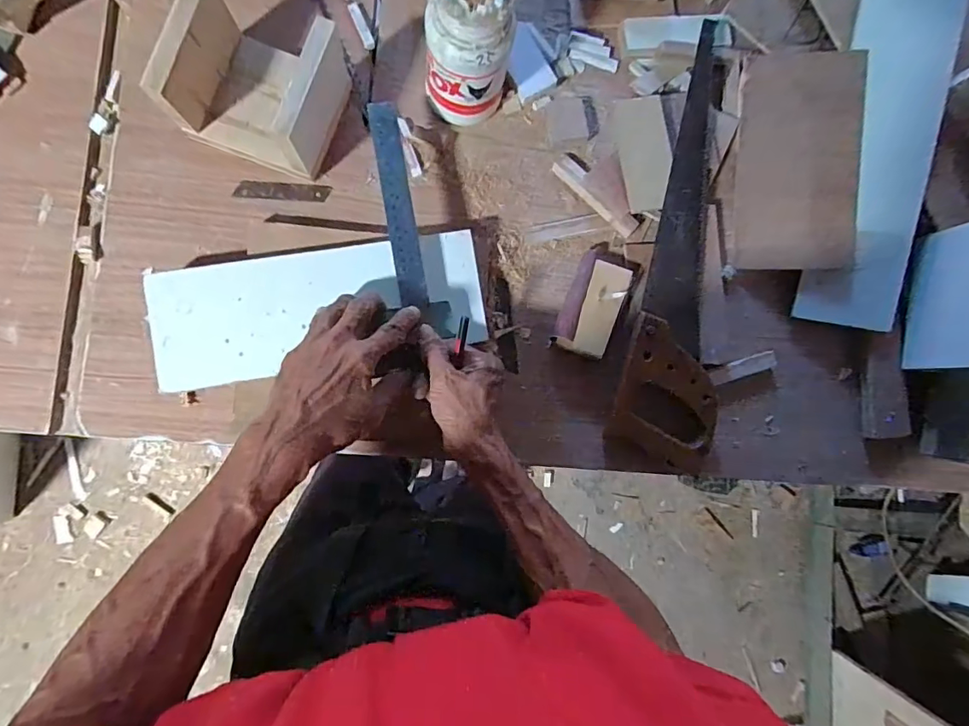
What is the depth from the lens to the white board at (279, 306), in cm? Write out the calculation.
Edge pixels: (149, 336), (480, 284)
Actual span across the view ≈ 31.4 cm
Span in pixels = √((480 − 149)² + (336 − 284)²) = 335 px
Focal length ≈ 490 px
Depth = focal length × actual span ÷ span in pixels = 490 × 31.4 ÷ 335 = 45.9 cm
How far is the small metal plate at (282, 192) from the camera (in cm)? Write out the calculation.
Edge pixels: (235, 188), (330, 194)
Actual span across the view ≈ 9.7 cm
Span in pixels = √((330 − 235)² + (194 − 188)²) = 95 px
Depth = focal length × actual span ÷ span in pixels = 490 × 9.7 ÷ 95 = 50.0 cm
